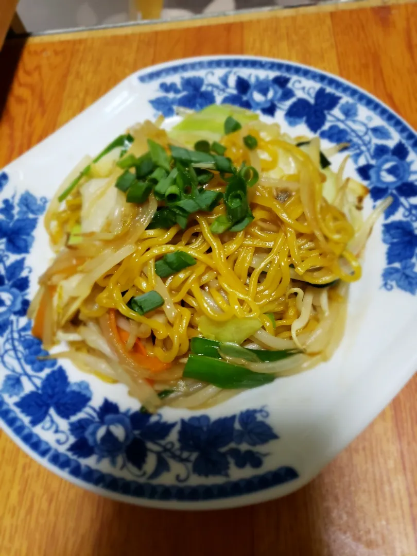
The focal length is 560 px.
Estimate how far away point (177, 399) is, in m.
0.263
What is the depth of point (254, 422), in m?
0.246
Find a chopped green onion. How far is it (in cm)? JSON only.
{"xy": [237, 351], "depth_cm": 25.5}
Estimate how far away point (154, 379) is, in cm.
26.4
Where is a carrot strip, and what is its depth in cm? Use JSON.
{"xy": [137, 349], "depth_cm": 26.8}
